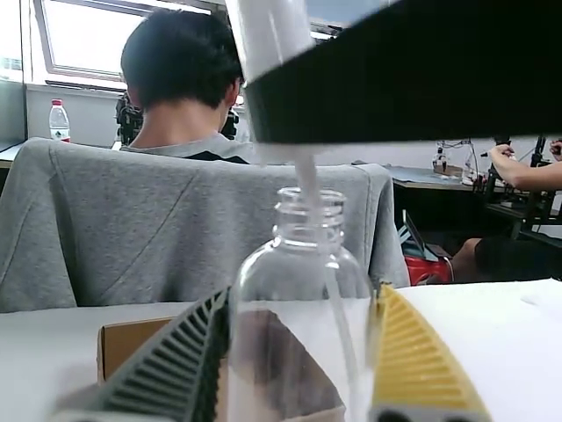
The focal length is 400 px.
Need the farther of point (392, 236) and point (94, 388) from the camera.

Point (392, 236)

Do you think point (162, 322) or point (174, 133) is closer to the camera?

Point (162, 322)

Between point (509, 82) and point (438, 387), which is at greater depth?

Point (438, 387)

